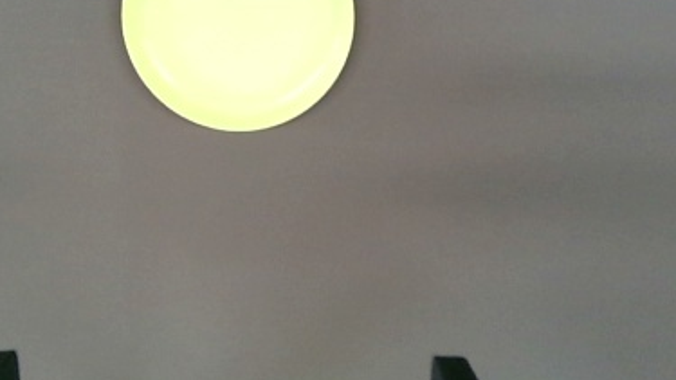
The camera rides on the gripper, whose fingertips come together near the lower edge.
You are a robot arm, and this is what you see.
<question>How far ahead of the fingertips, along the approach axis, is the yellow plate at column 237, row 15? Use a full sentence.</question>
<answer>The gripper's remaining advance to be level with the yellow plate at column 237, row 15 is 416mm.</answer>
